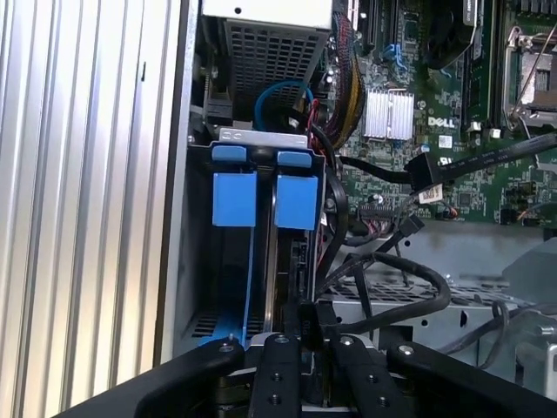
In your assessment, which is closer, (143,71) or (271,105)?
(271,105)

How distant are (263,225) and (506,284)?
0.259 metres

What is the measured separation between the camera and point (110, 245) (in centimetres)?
31.0

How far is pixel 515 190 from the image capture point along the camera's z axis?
31.7cm

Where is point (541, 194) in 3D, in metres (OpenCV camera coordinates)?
(0.253, -0.017, 0.328)

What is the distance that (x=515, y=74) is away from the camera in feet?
1.073

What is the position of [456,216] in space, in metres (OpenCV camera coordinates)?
(0.159, 0.003, 0.307)

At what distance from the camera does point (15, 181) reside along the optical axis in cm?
30.2

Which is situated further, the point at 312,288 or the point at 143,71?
the point at 143,71

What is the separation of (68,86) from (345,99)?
0.822 ft

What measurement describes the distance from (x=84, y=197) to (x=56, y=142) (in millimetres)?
56

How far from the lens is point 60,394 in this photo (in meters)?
0.302

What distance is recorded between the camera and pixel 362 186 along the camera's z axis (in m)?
0.313

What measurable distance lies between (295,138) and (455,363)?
11.7cm

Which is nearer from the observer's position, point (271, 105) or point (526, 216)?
point (271, 105)

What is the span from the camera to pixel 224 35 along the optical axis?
0.174 meters

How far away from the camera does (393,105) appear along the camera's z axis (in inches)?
12.22

